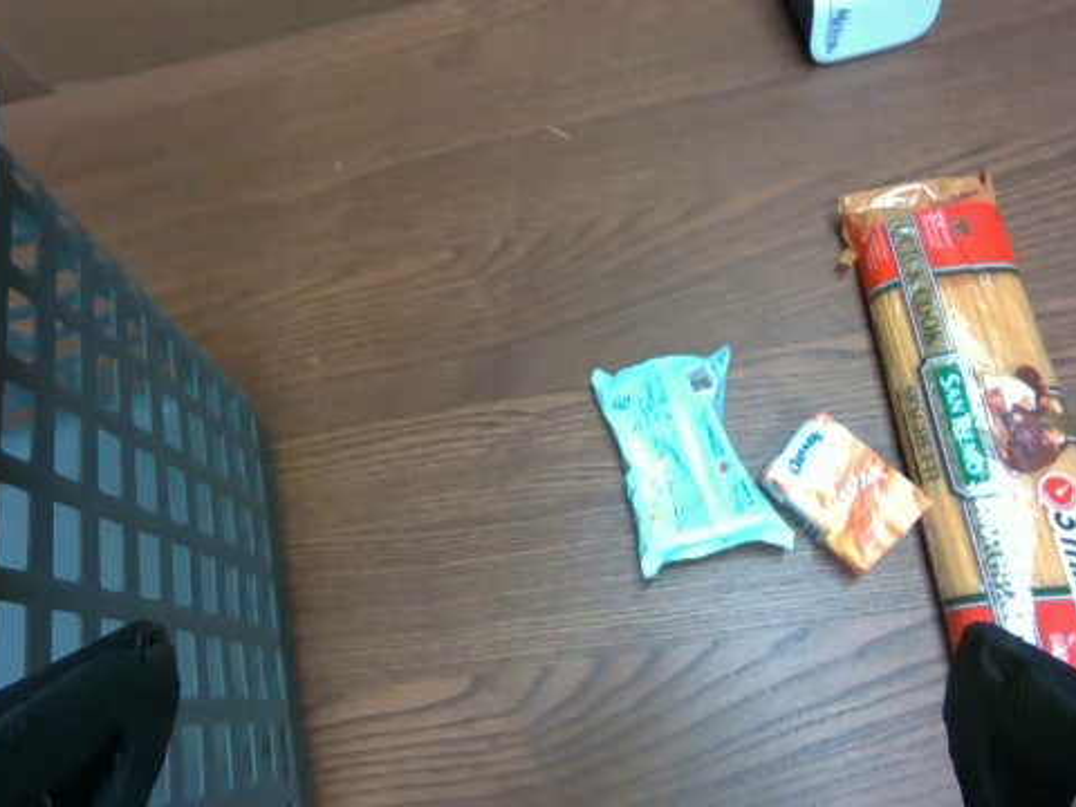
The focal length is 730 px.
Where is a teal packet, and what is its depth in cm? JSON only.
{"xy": [705, 512], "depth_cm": 39.1}
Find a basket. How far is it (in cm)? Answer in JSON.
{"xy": [50, 483], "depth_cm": 23.6}
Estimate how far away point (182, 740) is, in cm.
26.8
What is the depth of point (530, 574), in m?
0.422
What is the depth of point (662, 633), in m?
0.400
